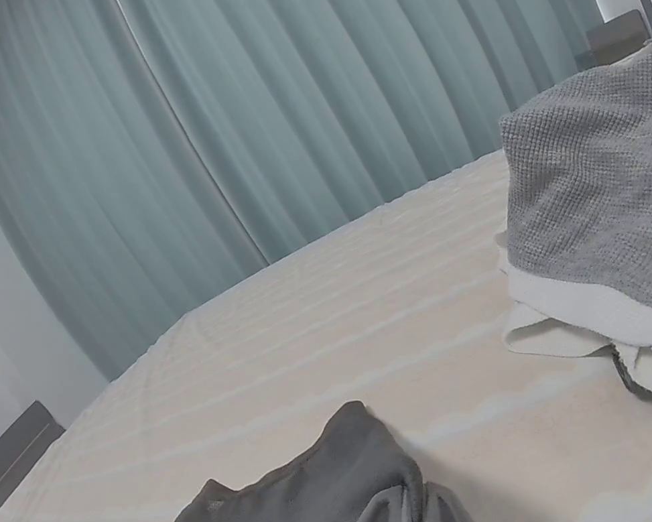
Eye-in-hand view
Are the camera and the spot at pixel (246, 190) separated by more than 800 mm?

yes

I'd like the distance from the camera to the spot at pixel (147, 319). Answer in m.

around 1.952 m

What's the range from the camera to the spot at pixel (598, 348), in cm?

around 13.6 cm

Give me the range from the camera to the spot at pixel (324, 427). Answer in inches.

around 8.1 in

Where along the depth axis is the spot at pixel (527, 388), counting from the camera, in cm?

around 15.2 cm

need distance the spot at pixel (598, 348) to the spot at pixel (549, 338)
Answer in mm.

around 33 mm

